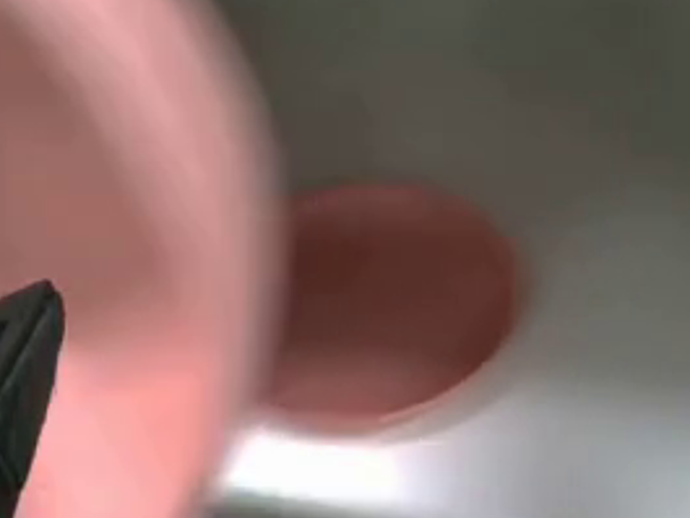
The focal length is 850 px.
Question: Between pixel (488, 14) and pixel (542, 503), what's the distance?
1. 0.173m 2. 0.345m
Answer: 2.

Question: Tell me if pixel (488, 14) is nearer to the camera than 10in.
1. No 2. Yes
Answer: 1.

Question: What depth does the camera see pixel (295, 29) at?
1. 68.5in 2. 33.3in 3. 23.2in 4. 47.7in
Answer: 3.

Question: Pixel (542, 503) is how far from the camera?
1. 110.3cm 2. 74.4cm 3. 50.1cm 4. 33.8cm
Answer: 4.

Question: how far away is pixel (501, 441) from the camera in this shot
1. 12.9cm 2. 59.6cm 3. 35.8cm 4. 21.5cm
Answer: 3.

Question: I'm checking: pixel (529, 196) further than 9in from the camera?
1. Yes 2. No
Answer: 1.

